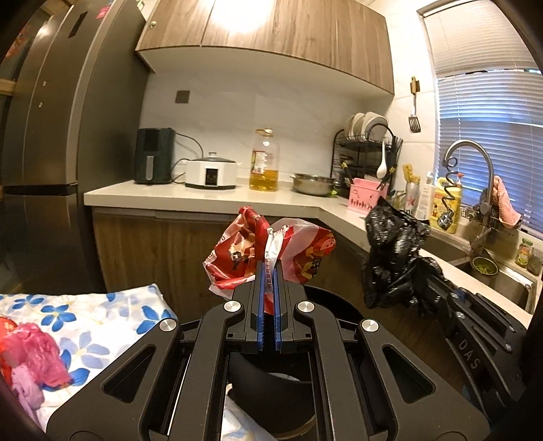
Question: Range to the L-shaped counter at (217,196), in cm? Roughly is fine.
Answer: 78 cm

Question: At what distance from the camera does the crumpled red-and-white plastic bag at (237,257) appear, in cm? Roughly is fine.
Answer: 15 cm

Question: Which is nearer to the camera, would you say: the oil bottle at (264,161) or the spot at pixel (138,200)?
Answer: The spot at pixel (138,200)

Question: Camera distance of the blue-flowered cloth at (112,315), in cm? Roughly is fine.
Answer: 29 cm

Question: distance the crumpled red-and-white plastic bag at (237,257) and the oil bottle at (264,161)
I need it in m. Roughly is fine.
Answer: 0.96 m

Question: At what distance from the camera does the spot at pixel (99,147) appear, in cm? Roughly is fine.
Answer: 65 cm

